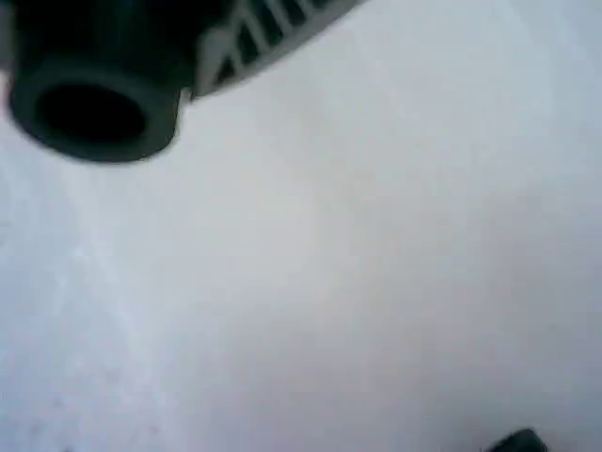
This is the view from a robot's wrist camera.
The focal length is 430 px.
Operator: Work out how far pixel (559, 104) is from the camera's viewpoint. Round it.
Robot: Its depth is about 19 centimetres.
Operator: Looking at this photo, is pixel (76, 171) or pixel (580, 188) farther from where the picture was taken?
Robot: Pixel (76, 171) is the more distant one.
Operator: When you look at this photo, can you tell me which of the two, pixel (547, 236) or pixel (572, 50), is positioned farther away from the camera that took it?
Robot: It would be pixel (547, 236).
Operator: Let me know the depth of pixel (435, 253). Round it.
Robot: Its depth is about 23 centimetres.
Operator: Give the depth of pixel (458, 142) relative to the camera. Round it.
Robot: Pixel (458, 142) sits about 20 centimetres away.
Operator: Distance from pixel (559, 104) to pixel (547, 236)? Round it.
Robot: Somewhere around 7 centimetres.
